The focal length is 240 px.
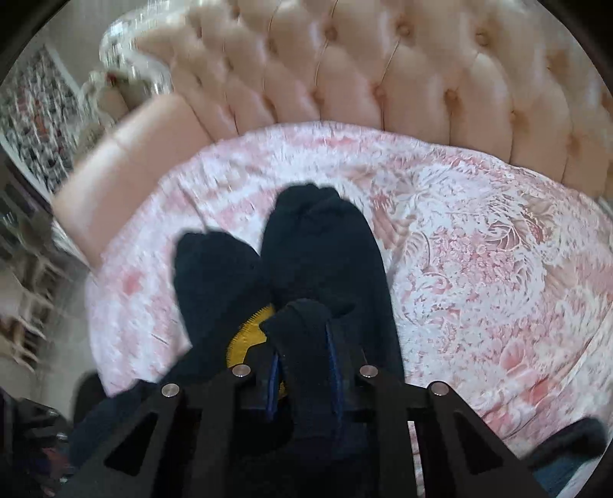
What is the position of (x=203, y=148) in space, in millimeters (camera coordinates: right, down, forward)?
(-289, -335, 584)

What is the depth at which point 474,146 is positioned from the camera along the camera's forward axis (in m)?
0.297

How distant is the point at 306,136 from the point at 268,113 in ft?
0.553

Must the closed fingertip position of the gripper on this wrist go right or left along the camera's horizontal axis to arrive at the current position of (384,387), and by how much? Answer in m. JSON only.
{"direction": "right", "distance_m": 0.026}

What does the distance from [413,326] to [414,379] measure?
4.6 centimetres

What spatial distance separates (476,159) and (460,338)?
0.291 m

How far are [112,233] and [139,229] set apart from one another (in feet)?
0.688

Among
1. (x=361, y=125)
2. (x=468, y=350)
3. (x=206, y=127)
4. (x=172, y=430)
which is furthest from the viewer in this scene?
(x=206, y=127)

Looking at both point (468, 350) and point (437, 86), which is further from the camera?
point (437, 86)

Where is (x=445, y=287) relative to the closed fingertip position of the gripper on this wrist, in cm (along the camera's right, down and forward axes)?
(12.6, -1.5, 5.3)

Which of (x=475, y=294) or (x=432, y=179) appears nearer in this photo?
(x=475, y=294)

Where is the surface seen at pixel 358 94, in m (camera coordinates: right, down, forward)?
(0.100, -0.309, 0.341)

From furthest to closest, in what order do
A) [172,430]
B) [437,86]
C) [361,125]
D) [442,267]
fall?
[361,125] > [437,86] > [442,267] > [172,430]

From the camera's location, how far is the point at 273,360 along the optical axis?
0.086 meters

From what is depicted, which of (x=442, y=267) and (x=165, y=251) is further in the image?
(x=165, y=251)

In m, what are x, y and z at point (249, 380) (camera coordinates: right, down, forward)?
(-0.018, 0.040, 0.073)

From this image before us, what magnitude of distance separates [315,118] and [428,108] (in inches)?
9.09

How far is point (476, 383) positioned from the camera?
12.3cm

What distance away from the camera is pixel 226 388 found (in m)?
0.067

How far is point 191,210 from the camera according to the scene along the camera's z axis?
12.49 inches

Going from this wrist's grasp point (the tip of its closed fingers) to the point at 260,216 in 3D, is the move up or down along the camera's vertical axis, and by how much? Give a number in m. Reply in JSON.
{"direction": "up", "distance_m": 0.090}

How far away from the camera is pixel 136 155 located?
1.461ft

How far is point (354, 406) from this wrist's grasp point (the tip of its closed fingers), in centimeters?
6.8

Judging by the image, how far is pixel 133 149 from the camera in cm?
43.3

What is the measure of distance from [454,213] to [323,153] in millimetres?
213

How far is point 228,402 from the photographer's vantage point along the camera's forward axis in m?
0.061

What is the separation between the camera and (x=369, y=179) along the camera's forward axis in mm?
300
